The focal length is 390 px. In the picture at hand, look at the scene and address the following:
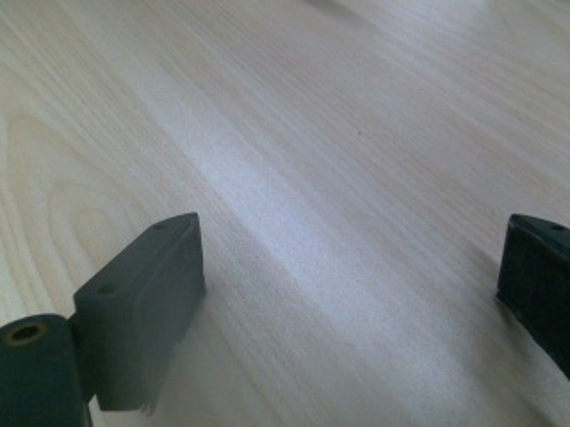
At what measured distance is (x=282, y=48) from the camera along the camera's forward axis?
0.150 meters

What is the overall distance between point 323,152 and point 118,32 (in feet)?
0.334

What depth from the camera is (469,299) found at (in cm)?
9.8

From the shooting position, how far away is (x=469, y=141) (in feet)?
0.401

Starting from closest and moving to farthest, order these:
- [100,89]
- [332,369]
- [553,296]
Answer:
[553,296]
[332,369]
[100,89]

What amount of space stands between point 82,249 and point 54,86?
0.071 meters

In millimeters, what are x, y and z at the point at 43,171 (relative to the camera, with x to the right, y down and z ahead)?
(-76, -13, 128)

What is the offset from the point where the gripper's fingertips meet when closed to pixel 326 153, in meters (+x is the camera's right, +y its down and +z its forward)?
(-0.004, -0.026, 0.013)

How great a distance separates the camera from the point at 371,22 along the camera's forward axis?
6.10 inches

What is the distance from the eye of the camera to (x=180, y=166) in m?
0.126

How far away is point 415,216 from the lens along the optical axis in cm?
11.1

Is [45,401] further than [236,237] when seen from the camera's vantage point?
No

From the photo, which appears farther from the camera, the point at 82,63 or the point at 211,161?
the point at 82,63

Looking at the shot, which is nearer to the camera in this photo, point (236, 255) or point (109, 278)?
point (109, 278)

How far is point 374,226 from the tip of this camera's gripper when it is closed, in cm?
0.8

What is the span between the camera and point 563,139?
120mm

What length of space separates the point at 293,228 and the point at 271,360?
3.6cm

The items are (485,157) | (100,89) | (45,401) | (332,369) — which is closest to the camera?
(45,401)

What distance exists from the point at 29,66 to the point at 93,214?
0.077 metres

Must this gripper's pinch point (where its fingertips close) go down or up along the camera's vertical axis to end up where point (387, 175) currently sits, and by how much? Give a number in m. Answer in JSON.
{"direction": "up", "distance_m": 0.018}

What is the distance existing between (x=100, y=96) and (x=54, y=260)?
0.063 meters

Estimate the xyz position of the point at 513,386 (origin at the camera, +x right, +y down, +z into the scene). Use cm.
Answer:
(5.4, 4.1, 8.7)

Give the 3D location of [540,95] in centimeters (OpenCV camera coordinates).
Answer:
(9.1, -4.2, 13.0)

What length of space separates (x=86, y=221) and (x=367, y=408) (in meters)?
0.093

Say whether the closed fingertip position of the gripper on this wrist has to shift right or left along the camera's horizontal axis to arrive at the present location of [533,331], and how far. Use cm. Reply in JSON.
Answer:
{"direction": "right", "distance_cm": 3.3}

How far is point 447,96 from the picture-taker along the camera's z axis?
0.132m

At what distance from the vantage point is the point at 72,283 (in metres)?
0.110
